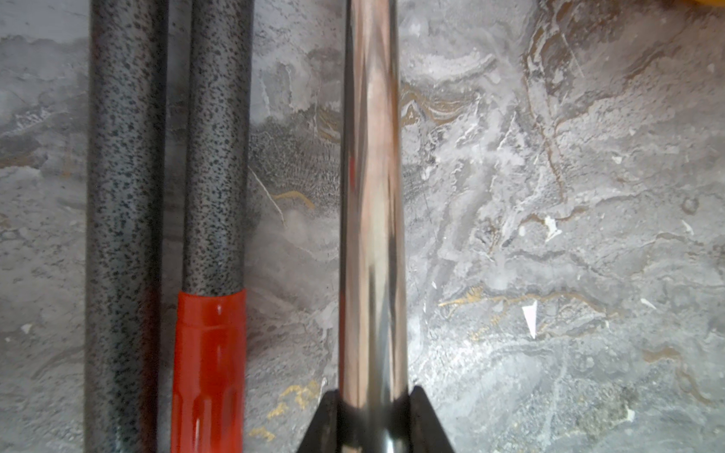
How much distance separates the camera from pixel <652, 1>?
Somewhere near 17.0 centimetres.

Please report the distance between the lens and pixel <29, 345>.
Around 12.3 centimetres.

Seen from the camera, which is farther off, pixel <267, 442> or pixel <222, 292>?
The farther one is pixel <267, 442>.

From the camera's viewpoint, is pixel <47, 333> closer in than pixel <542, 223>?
yep

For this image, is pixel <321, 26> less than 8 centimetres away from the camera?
nope

